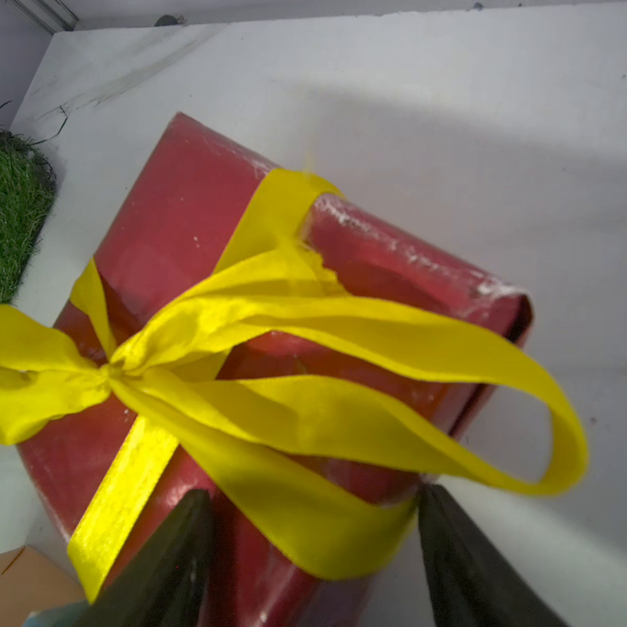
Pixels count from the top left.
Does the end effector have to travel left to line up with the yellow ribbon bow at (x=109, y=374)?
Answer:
yes
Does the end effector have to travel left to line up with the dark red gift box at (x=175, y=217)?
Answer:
yes
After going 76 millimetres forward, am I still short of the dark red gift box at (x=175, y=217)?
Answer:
no
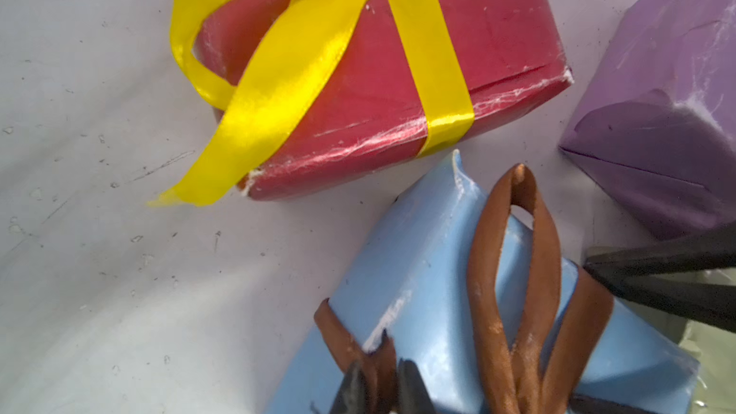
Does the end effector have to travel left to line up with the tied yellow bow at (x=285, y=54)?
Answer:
yes
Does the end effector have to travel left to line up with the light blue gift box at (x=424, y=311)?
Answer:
no
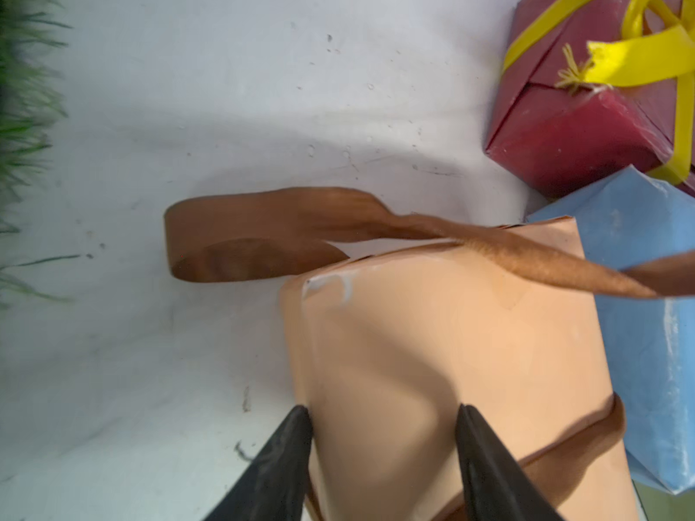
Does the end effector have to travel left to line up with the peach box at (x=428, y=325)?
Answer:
no
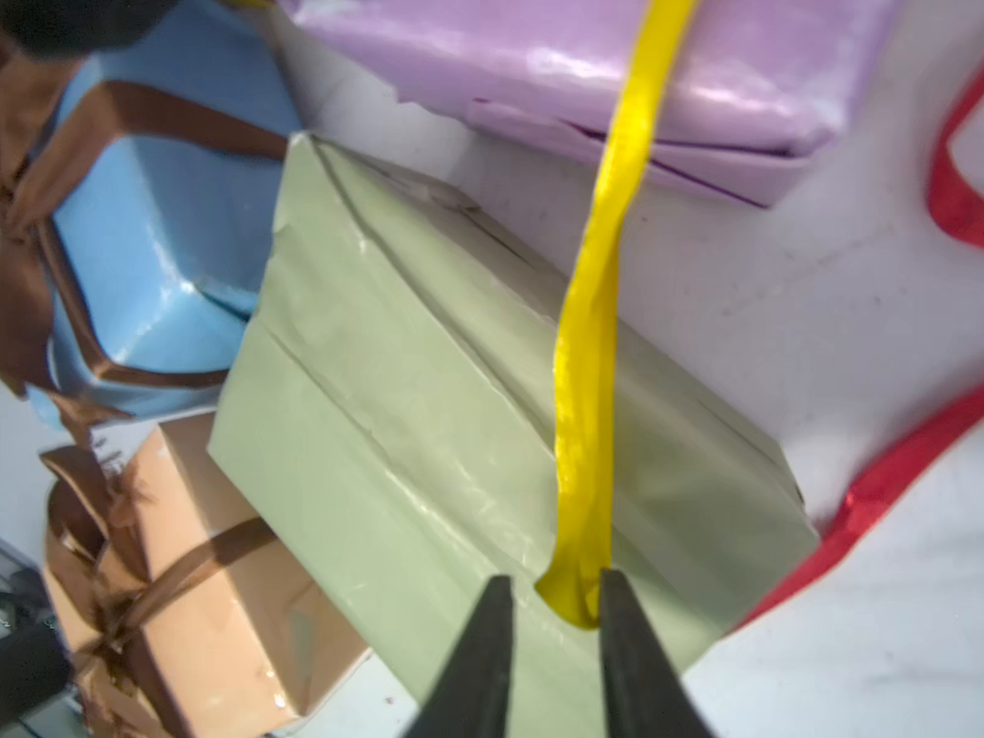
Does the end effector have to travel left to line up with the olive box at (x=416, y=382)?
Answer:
yes
